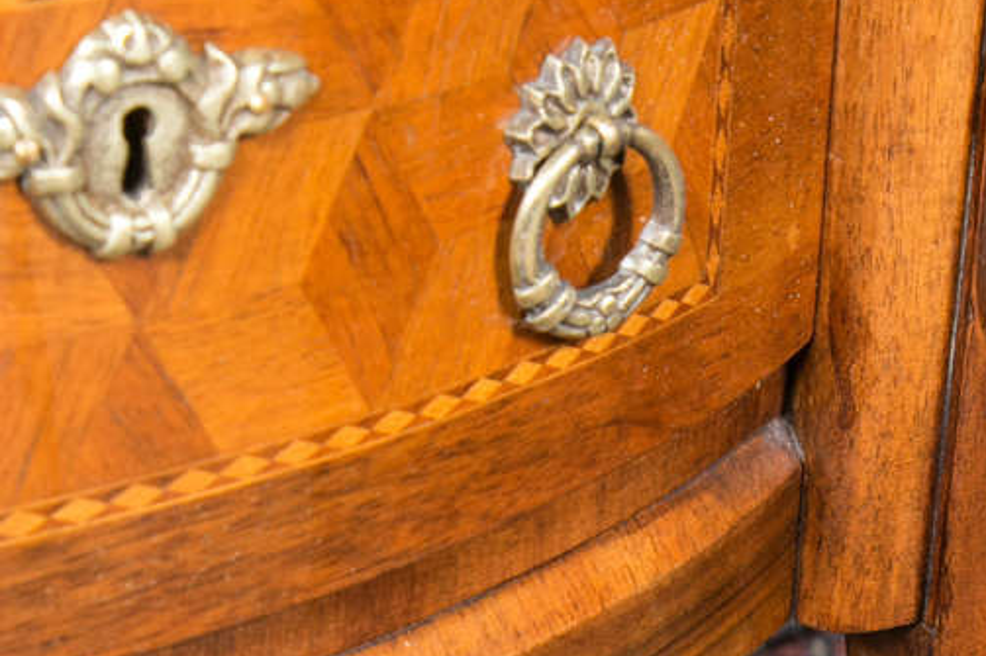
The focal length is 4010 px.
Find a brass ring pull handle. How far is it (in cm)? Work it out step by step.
Location: (579, 175)
Endpoints: (579, 40), (589, 337)
Size in pixels = sqrt((589 - 579)^2 + (337 - 40)^2) = 297 px
True size ≈ 5.6 cm
Depth = focal length * true size / size in pixels = 4010 * 5.6 / 297 = 75.6 cm
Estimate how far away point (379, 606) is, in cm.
78.7
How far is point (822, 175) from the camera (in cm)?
81.9
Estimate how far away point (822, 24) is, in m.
0.799
